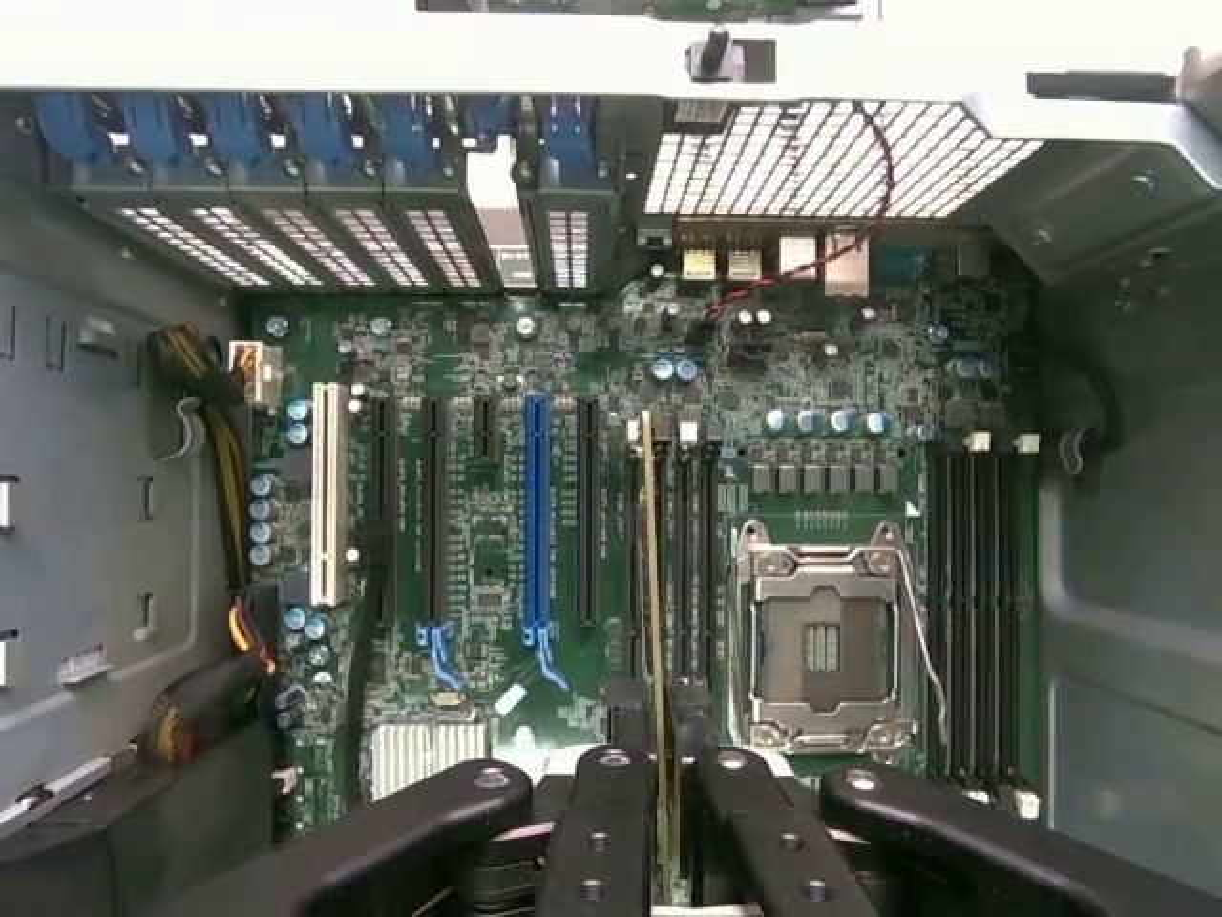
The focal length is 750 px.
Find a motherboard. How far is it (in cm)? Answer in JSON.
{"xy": [455, 440], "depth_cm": 30.7}
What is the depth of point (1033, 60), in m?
0.18
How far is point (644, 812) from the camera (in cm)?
9.2
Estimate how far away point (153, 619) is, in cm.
24.8
